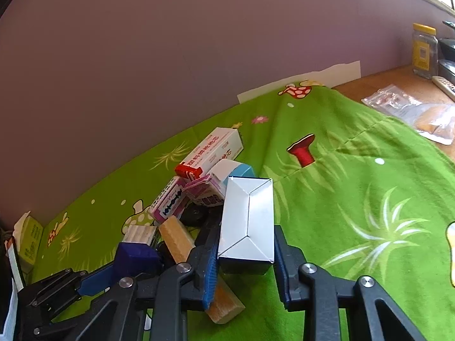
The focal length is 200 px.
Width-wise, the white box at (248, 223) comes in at 3 centimeters.
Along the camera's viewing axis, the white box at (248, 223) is 10 centimeters out.
